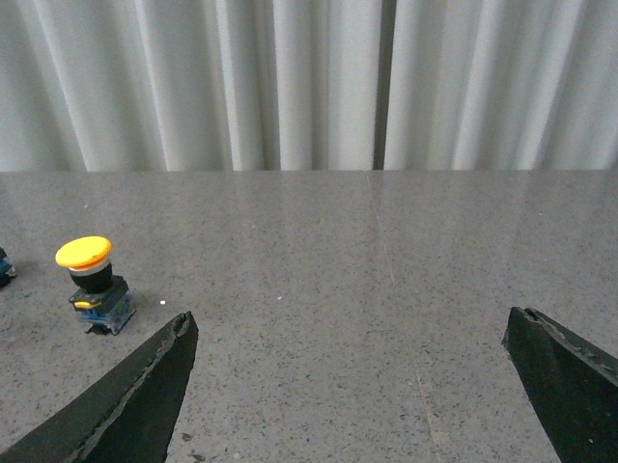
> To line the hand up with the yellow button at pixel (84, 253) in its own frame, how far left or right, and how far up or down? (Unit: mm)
Shift 180 mm left and 88 mm down.
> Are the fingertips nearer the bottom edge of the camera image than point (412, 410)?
No.
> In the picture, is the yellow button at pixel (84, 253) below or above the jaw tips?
In the picture, the yellow button at pixel (84, 253) is above the jaw tips.
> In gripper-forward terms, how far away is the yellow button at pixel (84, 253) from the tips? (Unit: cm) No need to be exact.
That'd be 17 cm.
